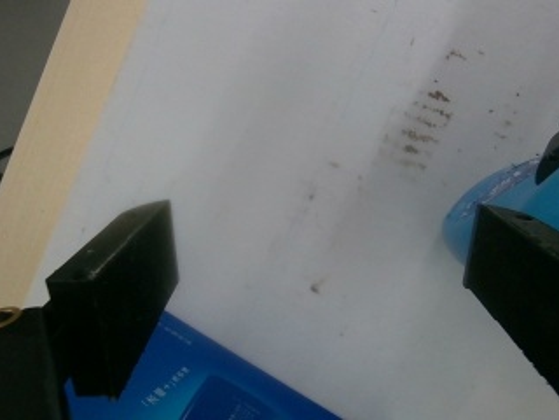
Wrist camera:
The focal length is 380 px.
Can you tell me which is farther away, the point at (117, 174) or the point at (416, 287)? the point at (117, 174)
I'd like to know the distance between the point at (416, 287) and the point at (250, 237). Round it. ~6 inches
The point at (18, 251) is how far from the camera? Round it. ~15 inches
Camera distance of the point at (51, 268)? Round it. ~15 inches
what's the gap in depth from the point at (441, 139) to the point at (6, 121)
Round it. ~34 inches
Tell me the distance from the viewpoint to the point at (250, 237). Round it. ~13 inches
